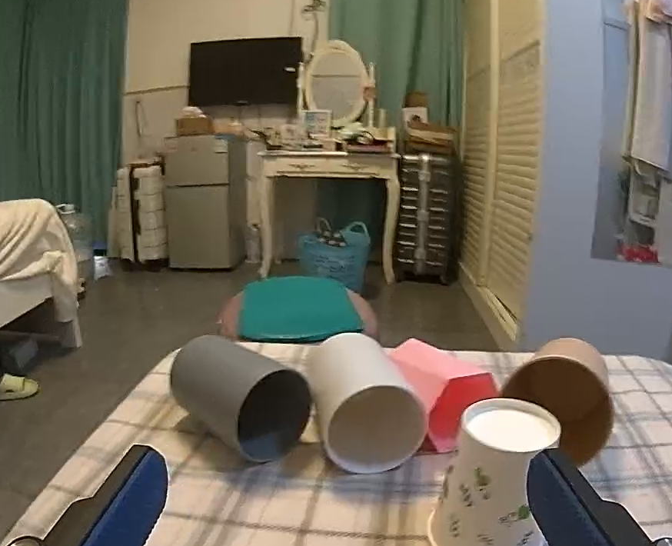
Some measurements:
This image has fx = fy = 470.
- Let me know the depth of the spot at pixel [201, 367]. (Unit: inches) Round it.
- 13in
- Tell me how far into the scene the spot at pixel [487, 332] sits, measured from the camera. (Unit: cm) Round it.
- 193cm
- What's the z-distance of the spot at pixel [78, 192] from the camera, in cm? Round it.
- 316cm
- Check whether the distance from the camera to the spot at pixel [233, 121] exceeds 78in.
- yes
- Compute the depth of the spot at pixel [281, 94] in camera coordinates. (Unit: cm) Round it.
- 279cm
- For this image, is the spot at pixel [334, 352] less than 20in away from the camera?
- yes
